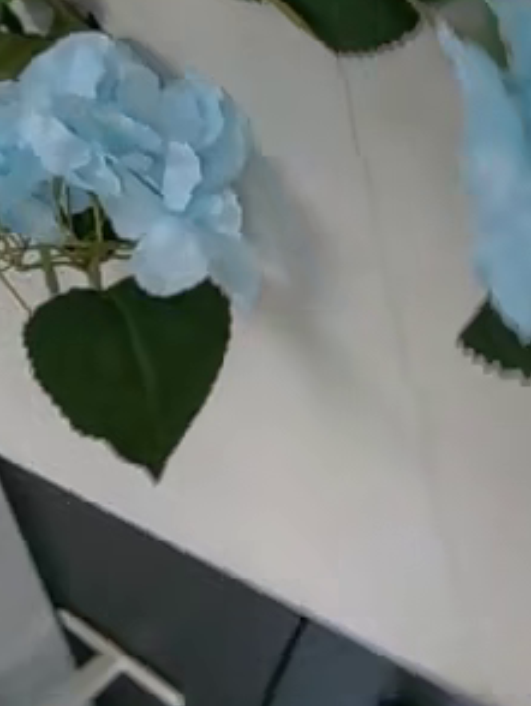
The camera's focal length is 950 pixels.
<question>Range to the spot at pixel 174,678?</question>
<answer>Approximately 116.3 in.</answer>
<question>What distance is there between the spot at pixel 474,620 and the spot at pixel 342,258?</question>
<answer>It's about 7.5 in.</answer>
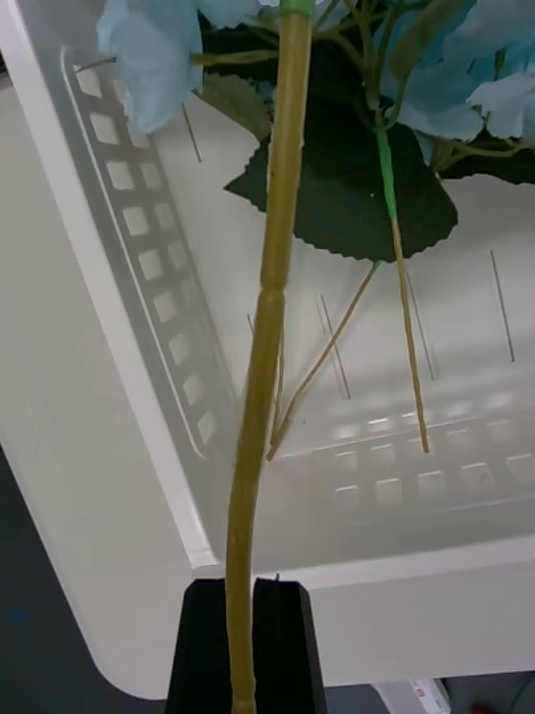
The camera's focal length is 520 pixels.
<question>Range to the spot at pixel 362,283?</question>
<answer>Approximately 13.2 in.</answer>
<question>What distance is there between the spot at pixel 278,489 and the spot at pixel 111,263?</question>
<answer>It's about 7.1 in.</answer>
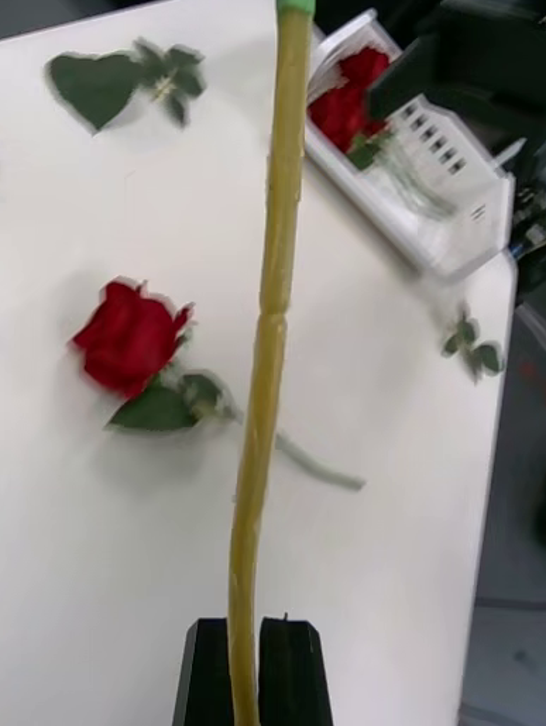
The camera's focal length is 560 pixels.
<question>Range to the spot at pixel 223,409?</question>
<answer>Approximately 18.8 in.</answer>
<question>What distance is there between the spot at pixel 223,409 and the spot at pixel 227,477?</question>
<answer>It's about 2.3 in.</answer>
